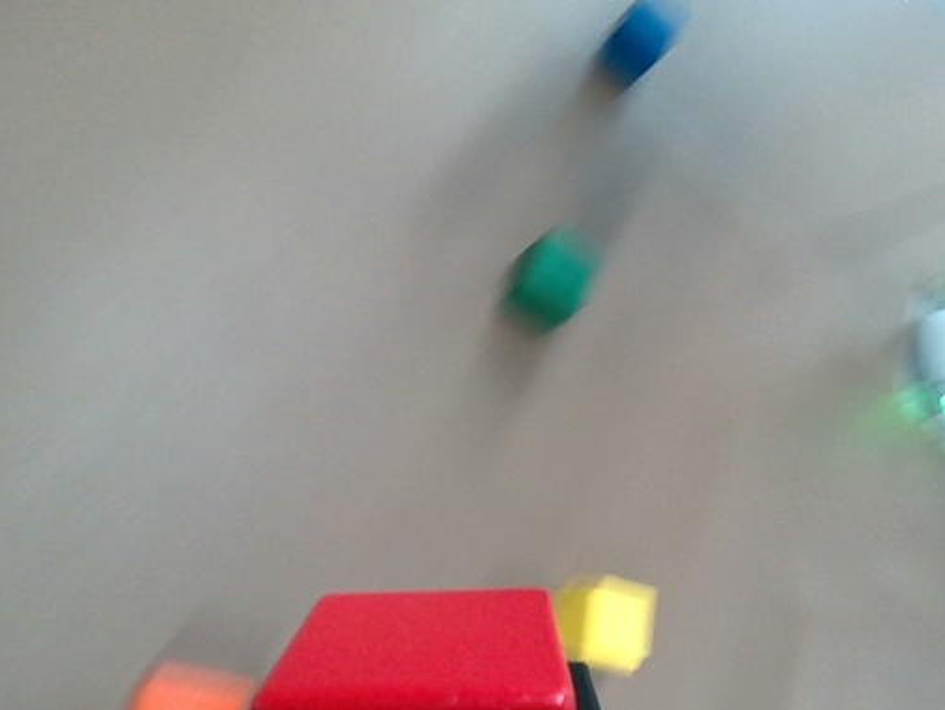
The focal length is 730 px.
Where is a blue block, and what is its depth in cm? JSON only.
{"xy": [647, 30], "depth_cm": 68.6}
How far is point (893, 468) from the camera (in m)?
0.822
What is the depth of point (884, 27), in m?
1.114
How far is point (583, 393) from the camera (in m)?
0.616
